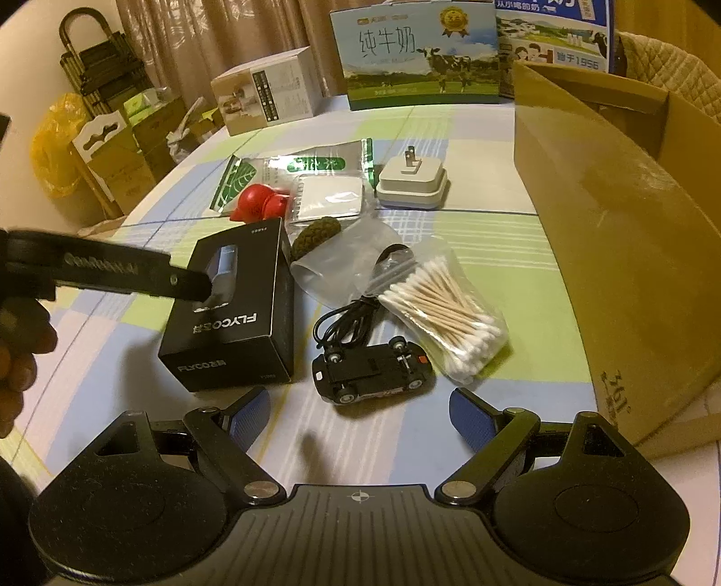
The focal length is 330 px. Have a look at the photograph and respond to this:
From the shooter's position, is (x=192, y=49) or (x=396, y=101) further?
(x=192, y=49)

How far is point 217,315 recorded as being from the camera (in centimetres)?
19.4

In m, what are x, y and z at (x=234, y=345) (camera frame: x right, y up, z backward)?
(-0.069, -0.019, -0.180)

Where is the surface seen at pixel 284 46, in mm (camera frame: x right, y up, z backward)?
(-324, 1174, -1124)

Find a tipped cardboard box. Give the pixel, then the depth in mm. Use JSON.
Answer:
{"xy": [631, 235], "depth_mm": 115}

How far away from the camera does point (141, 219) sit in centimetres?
43.4

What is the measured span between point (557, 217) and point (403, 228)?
0.134m

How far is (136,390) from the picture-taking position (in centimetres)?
22.3

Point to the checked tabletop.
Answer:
[450,235]

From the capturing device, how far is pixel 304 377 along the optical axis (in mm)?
209

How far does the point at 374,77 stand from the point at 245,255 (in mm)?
452

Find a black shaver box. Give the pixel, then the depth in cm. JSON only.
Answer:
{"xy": [235, 325], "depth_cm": 18.6}

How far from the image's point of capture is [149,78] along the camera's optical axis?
1.251m

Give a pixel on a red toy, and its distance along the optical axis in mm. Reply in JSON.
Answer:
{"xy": [259, 203], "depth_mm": 312}

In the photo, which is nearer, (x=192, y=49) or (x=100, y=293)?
(x=100, y=293)

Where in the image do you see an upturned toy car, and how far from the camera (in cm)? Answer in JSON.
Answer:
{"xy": [371, 371], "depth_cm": 18.1}

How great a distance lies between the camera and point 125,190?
0.984 m

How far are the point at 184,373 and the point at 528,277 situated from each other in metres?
0.249

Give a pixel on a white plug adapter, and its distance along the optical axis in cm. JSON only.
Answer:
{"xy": [412, 182], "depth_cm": 29.2}

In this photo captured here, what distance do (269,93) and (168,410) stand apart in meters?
0.559

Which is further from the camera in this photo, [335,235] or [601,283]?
[335,235]

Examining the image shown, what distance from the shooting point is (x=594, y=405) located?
0.158m

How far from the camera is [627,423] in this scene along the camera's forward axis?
0.118 metres
